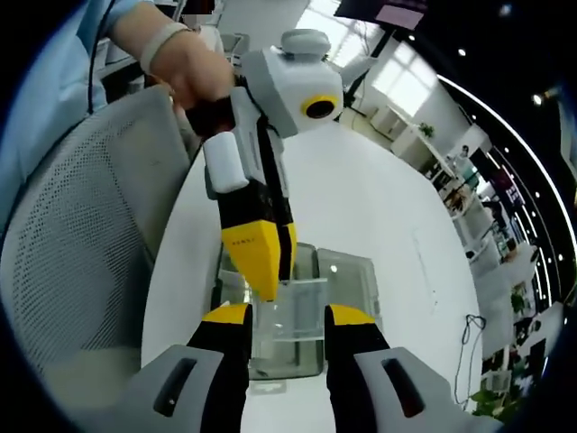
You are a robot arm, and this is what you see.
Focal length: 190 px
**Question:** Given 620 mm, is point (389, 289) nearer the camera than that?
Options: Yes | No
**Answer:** Yes

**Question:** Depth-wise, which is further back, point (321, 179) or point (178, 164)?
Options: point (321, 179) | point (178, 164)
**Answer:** point (321, 179)

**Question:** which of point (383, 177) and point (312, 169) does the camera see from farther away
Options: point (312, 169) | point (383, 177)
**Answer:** point (383, 177)

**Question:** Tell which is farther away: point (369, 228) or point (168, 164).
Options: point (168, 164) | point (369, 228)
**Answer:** point (369, 228)

